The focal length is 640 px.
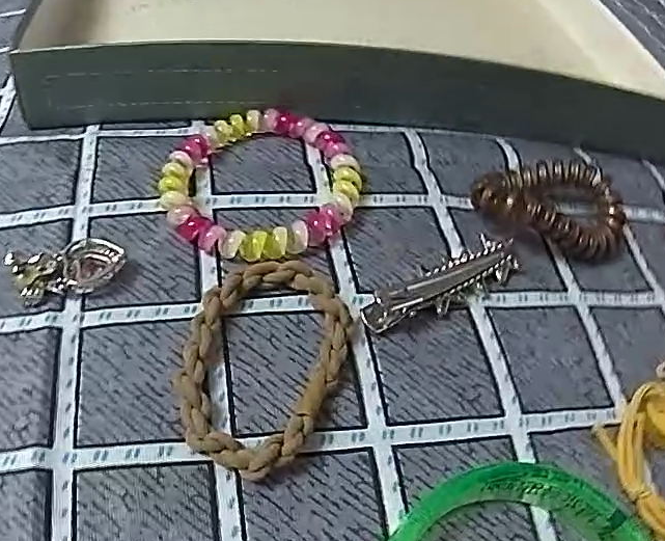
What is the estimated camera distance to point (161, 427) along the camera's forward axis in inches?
6.02

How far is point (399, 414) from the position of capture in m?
0.166

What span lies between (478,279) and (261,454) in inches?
3.64

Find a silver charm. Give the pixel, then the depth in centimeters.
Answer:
[66,273], 17.8 centimeters

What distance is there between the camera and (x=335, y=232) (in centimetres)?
20.9

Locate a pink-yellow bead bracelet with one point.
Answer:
(341,164)

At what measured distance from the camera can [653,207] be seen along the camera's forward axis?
0.255m

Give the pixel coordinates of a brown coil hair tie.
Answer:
(549,206)

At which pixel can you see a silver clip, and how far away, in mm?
(440, 289), 192 mm

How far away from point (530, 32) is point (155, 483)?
324mm

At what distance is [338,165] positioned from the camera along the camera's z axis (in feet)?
0.729

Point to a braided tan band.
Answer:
[196,372]

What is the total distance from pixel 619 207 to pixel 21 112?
0.230m

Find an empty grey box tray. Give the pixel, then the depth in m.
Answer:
(336, 97), 0.237 m

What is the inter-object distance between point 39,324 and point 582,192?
20.6cm

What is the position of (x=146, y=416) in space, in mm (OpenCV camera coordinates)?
(-47, 36, 154)

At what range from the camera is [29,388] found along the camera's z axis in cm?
15.4

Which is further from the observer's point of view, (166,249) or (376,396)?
(166,249)

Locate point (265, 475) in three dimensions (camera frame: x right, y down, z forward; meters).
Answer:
(-0.016, 0.049, 0.147)

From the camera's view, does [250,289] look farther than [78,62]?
No

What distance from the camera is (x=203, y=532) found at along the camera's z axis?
0.136 meters

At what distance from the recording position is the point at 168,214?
0.642 ft

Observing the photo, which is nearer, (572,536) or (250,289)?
(572,536)
